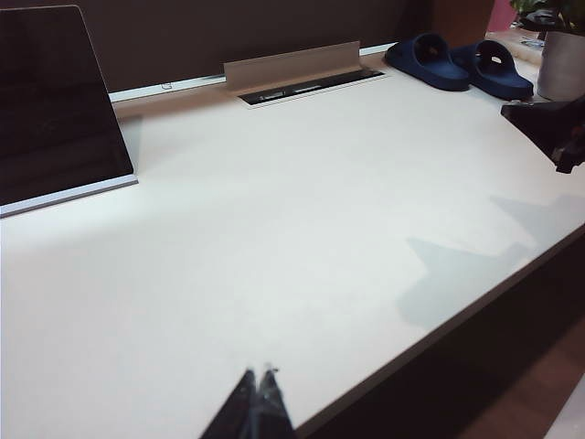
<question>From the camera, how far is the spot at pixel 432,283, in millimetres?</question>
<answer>roughly 419 millimetres</answer>
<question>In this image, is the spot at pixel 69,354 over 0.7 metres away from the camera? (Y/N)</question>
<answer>N</answer>
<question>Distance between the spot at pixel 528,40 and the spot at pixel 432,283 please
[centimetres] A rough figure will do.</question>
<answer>roughly 101 centimetres</answer>
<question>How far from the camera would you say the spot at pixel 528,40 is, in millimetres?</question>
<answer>roughly 1118 millimetres</answer>
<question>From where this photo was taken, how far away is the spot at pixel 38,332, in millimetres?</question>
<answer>roughly 356 millimetres</answer>
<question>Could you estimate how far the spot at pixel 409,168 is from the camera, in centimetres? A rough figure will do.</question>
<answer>roughly 61 centimetres</answer>
